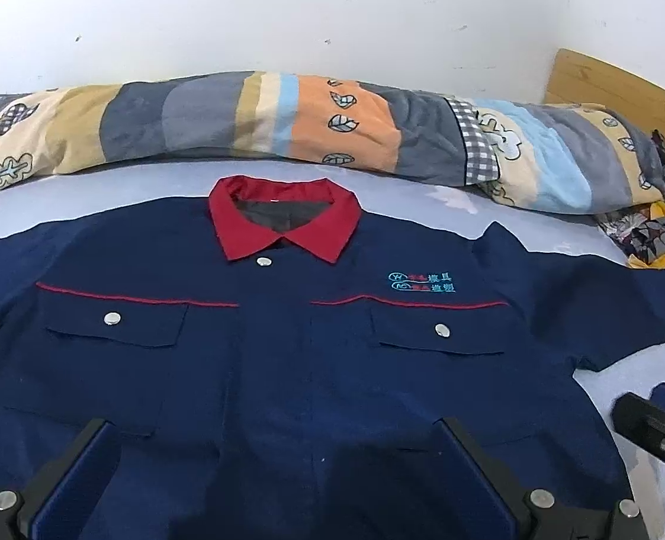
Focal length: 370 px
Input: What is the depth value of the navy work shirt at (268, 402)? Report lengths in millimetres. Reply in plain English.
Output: The navy work shirt at (268, 402) sits about 218 mm away.
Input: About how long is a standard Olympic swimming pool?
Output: A standard Olympic swimming pool is 50 metres long.
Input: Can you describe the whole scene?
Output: A navy work shirt with a red collar and red piping is spread out on a pale bed. Behind it lies a rolled or folded patchwork quilt against a white wall, with a piece of wooden furniture at the right. Dark gripper parts show along the bottom and right edges.
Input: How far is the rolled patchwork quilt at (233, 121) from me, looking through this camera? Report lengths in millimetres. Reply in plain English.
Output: 493 mm from the camera.
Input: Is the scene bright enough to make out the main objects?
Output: Yes, the scene is lit well enough to make out the main objects clearly.
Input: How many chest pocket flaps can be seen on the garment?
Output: There are two chest pocket flaps.
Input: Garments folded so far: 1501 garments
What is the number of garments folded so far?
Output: So far, 1501 garments have been folded.
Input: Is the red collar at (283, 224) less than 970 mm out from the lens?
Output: Yep
